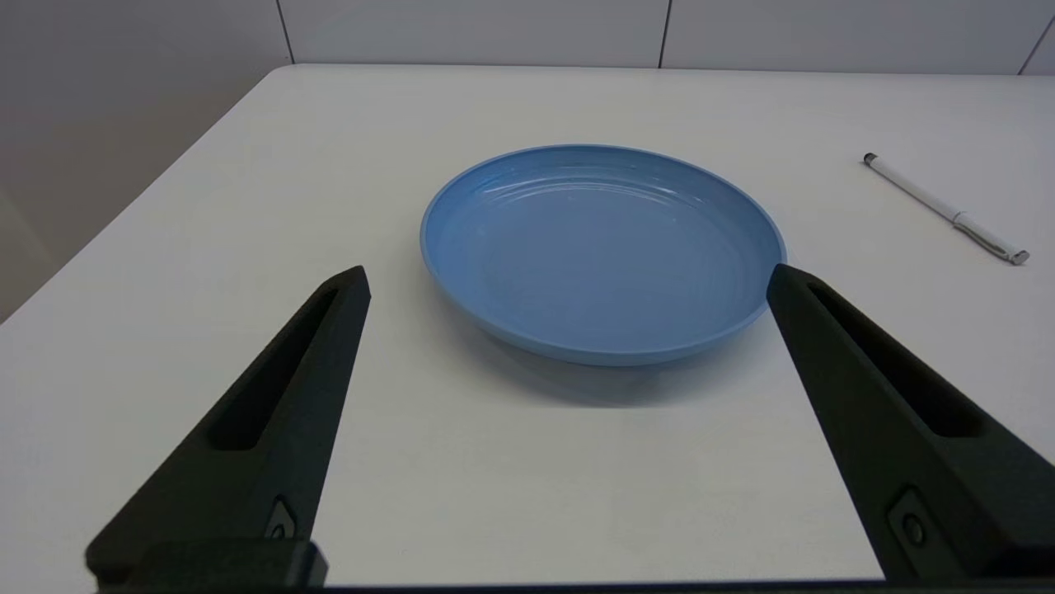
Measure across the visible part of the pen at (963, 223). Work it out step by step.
Physical span ≈ 13.8 cm
Opposite edges: (863, 159), (1023, 261)
Span in the image = √((1023 - 863)² + (261 - 159)²) = 190 px
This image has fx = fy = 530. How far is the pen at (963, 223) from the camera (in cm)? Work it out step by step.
Depth = focal length × physical span / span in the image = 530 × 13.8 / 190 = 38.5 cm
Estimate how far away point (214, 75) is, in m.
0.587
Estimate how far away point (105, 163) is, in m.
0.653
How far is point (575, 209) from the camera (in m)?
0.351
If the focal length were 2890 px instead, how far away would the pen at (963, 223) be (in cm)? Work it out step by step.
Depth = focal length × physical span / span in the image = 2890 × 13.8 / 190 = 209.9 cm
